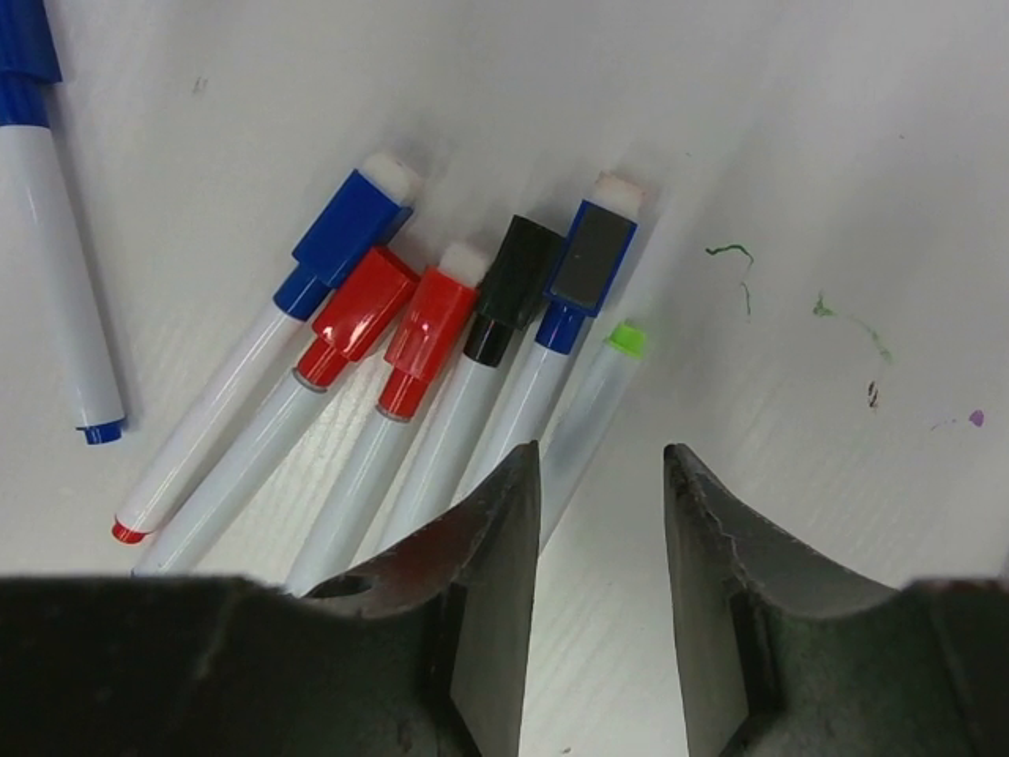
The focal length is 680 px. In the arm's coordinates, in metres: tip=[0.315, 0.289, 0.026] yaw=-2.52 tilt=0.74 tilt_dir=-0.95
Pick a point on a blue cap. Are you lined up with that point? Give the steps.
Blue cap: pixel (363, 216)
Where the gripper would land if lowered straight down: (601, 441)
Offset right in the image ≈ -0.052 m
Offset up in the image ≈ 0.052 m
Image right, in the arm's axes = (cos(yaw), sin(yaw)) = (cos(-2.52), sin(-2.52)) = (-0.813, -0.582)
Image up, in the arm's axes = (-sin(yaw), cos(yaw)) = (0.582, -0.813)
Move = offset right * image right + offset up * image up = -0.052 * (-0.813, -0.582) + 0.052 * (0.582, -0.813) = (0.073, -0.012) m
Goal = tip + move = (0.315, 0.289) + (0.073, -0.012) = (0.388, 0.277) m
Length of the move = sqrt(0.073^2 + (-0.012)^2) = 0.074 m
Lined up (within 0.02 m)? 0.074 >= 0.02, so no
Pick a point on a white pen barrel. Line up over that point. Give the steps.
White pen barrel: pixel (24, 141)
Where the gripper would land if lowered straight down: (601, 441)
Offset right in the image ≈ -0.125 m
Offset up in the image ≈ 0.067 m
Image right, in the arm's axes = (cos(yaw), sin(yaw)) = (cos(-2.52), sin(-2.52)) = (-0.813, -0.582)
Image up, in the arm's axes = (-sin(yaw), cos(yaw)) = (0.582, -0.813)
Move = offset right * image right + offset up * image up = -0.125 * (-0.813, -0.582) + 0.067 * (0.582, -0.813) = (0.141, 0.018) m
Goal = tip + move = (0.315, 0.289) + (0.141, 0.018) = (0.456, 0.307) m
Length of the move = sqrt(0.141^2 + 0.018^2) = 0.142 m
Lined up already (within 0.02 m)? 0.142 >= 0.02, so no
